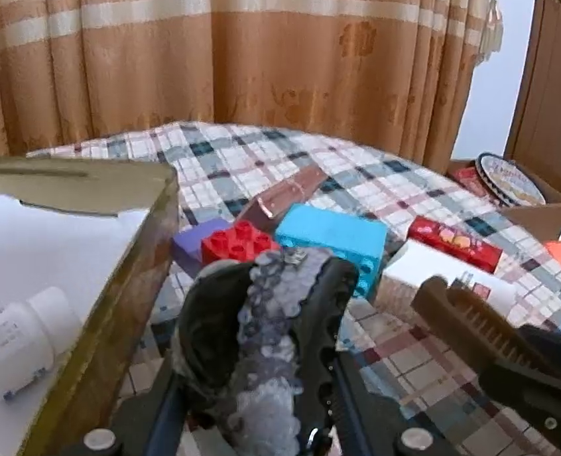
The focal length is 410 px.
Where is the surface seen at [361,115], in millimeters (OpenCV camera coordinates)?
(172, -240, 832)

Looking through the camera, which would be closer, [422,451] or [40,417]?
[422,451]

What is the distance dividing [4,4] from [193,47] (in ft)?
0.937

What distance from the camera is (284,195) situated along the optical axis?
10.06 inches

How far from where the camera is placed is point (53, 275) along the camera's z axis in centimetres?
22.0

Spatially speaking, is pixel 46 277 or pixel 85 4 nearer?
pixel 46 277

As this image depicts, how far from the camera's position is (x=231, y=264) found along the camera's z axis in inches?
4.58

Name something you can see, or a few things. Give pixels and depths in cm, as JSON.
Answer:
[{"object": "white pill bottle", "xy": [15, 344], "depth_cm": 13.7}, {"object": "gold tin", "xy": [111, 298], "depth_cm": 15.5}]

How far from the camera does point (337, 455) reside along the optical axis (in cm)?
15.1

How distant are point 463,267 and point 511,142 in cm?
130.3

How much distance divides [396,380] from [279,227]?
0.109m

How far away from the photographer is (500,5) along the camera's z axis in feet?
3.029

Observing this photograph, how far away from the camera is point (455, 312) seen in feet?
0.522

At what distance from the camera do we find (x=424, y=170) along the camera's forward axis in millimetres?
375

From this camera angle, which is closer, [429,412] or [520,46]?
[429,412]

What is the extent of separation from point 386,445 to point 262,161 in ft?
1.042

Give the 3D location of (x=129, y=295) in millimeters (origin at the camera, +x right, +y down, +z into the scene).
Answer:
(-69, 30, 176)

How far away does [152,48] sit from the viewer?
20.36 inches
